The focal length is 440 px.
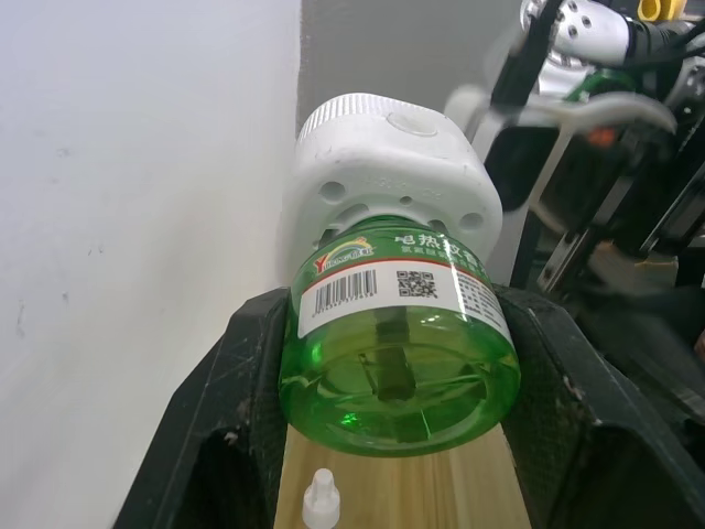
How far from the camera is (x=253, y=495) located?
63 millimetres

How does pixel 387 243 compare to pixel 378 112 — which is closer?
pixel 387 243

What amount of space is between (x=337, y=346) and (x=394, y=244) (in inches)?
0.83

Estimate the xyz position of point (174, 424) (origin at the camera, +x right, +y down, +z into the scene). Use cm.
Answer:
(-2.5, 2.3, 6.0)

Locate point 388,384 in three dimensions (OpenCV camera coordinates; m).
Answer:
(0.006, 0.020, 0.070)

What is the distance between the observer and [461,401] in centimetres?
7.6

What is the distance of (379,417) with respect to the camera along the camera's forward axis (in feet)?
0.249

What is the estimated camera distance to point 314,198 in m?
0.098

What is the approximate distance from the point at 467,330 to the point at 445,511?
316 millimetres

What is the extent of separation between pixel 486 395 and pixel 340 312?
30 mm

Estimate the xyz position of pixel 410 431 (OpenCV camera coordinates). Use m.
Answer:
(0.010, 0.031, 0.079)

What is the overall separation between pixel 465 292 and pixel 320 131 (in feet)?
0.195

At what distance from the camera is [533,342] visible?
0.070 meters

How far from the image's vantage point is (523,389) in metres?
0.073

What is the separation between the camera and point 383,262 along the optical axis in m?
0.071

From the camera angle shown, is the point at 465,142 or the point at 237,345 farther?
the point at 465,142

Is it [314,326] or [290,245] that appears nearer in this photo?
[314,326]

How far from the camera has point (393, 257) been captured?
7.3cm

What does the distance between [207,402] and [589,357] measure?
0.187ft

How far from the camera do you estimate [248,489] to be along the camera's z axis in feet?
0.205

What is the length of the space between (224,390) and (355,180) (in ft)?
0.173
